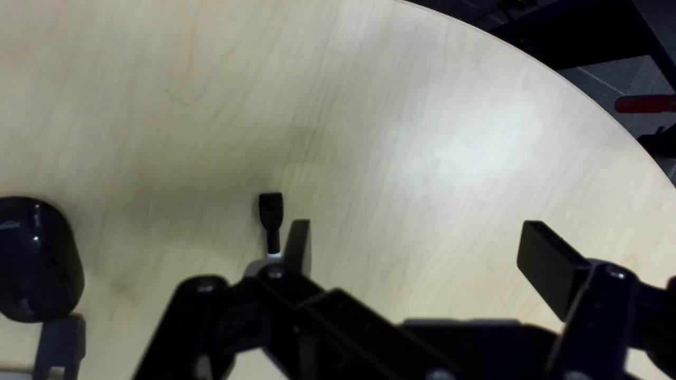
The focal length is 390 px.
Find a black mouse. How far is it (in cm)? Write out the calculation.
Pixel: (40, 264)
Edge pixels: (42, 201), (42, 321)
Size in the image = 321 - 201 = 120 px
Physical size ≈ 8.8 cm
Distance from the camera = focal length × physical size / size in the image = 390 × 8.8 / 120 = 28.6 cm
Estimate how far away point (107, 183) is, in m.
0.288
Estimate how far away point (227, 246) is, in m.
0.308
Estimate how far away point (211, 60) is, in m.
0.281
